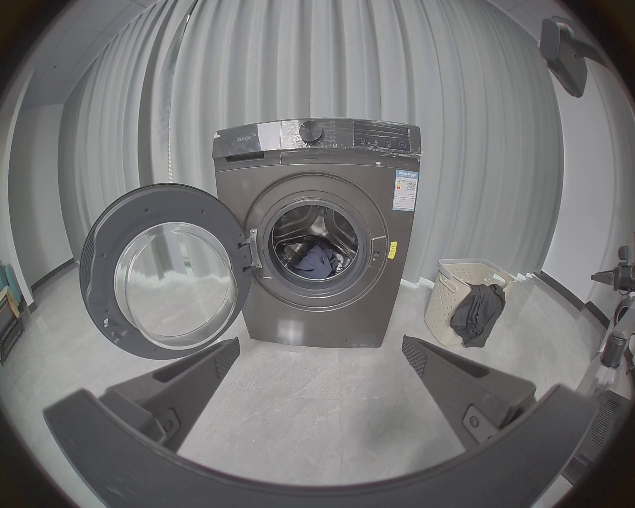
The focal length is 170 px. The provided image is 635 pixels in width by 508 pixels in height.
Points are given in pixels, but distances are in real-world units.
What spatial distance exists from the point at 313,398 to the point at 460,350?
28.46 inches

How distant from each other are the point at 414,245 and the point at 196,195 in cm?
120.5

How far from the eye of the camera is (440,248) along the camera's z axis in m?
1.061

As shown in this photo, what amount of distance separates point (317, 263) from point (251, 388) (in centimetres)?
55.9

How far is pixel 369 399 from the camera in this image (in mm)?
493

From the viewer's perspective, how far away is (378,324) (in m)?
0.627

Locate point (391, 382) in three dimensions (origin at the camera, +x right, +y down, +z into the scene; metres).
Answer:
(0.290, 0.504, 0.548)

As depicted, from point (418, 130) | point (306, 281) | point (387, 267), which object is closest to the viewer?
point (418, 130)

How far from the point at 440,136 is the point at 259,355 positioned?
1.502m

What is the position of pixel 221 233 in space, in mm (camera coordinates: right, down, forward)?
(-254, -54, 417)

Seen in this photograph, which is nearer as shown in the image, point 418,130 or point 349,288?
point 418,130

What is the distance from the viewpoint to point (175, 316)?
1.190ft

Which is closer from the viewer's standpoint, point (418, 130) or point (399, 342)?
point (418, 130)

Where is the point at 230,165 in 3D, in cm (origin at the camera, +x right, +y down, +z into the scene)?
(-25.5, -25.7, 43.6)

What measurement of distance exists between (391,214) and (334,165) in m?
0.210

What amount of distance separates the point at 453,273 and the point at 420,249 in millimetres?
333

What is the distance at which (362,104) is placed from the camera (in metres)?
0.736

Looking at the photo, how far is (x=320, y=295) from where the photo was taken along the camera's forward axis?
1.938 feet

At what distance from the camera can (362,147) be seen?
387 millimetres

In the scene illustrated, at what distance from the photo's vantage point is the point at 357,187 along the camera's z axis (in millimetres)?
442

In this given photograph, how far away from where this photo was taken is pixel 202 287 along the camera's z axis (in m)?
0.411

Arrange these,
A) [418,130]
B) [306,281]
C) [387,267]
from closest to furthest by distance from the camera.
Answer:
[418,130]
[387,267]
[306,281]
